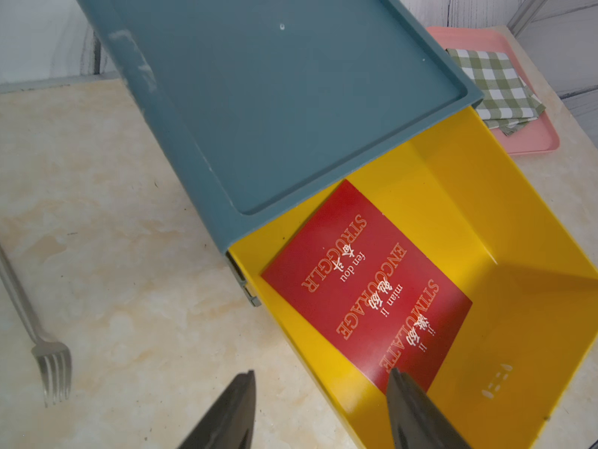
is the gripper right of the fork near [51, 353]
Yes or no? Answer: Yes.
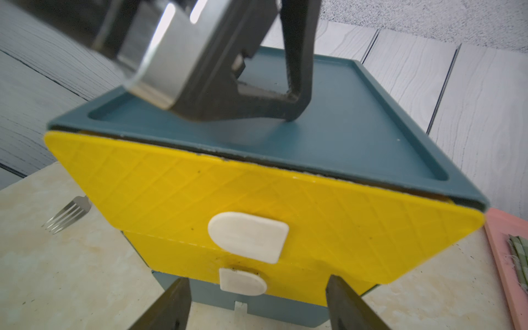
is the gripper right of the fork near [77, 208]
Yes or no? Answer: Yes.
